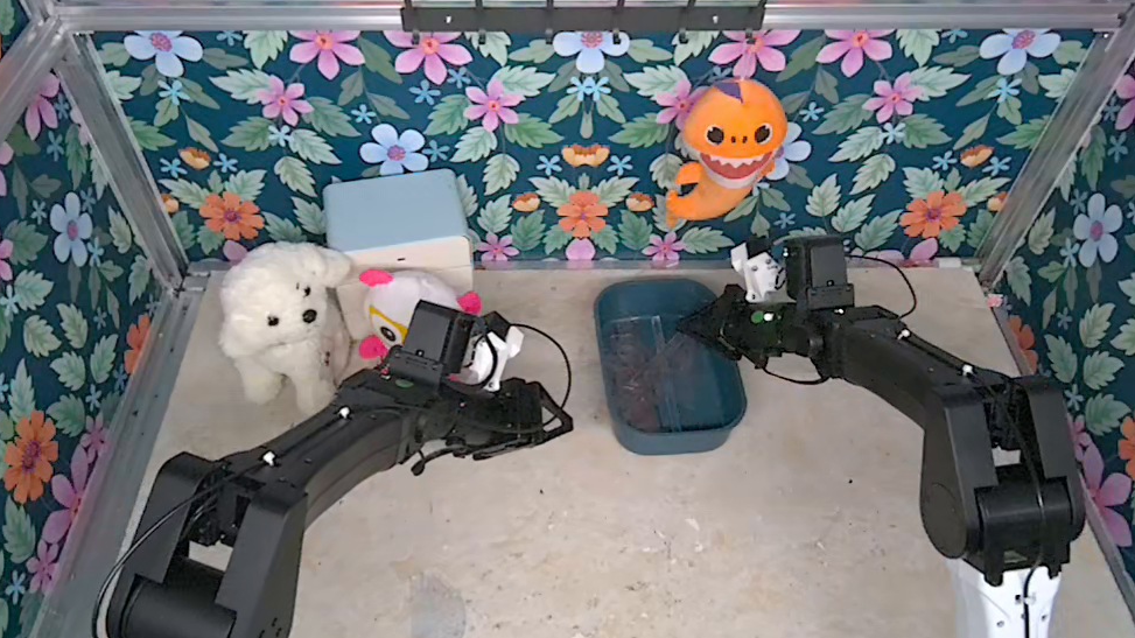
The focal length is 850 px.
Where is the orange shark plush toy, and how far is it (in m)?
(735, 128), 0.986 m
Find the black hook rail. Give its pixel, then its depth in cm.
(621, 19), 93.9 cm
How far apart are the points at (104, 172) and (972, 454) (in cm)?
103.7
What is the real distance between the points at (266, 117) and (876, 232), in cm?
85.2
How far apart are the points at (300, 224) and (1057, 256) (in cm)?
102.2
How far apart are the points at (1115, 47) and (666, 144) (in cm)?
52.0
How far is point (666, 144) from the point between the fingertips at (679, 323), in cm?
24.3
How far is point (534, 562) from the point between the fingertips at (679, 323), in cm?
33.8
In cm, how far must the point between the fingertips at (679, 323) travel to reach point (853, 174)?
33.9
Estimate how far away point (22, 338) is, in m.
0.946
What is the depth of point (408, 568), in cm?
94.5
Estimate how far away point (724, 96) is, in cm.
98.0
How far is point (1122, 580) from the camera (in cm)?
98.2
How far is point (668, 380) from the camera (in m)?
1.097
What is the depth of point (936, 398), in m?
0.624
